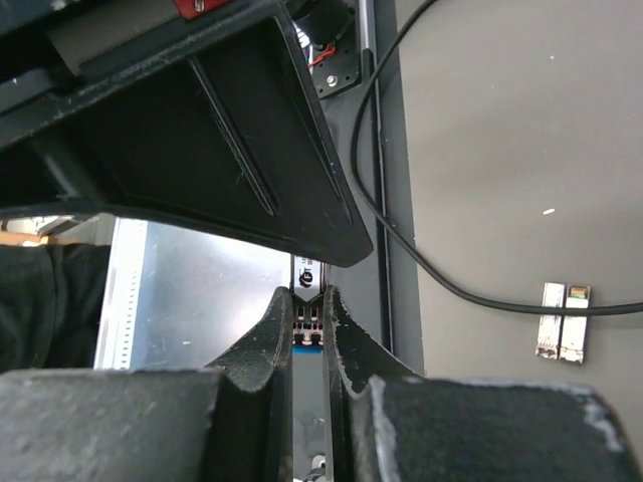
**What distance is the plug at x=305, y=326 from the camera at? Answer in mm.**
133 mm

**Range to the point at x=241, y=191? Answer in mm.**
110 mm

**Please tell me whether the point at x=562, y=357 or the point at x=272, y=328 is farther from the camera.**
the point at x=562, y=357

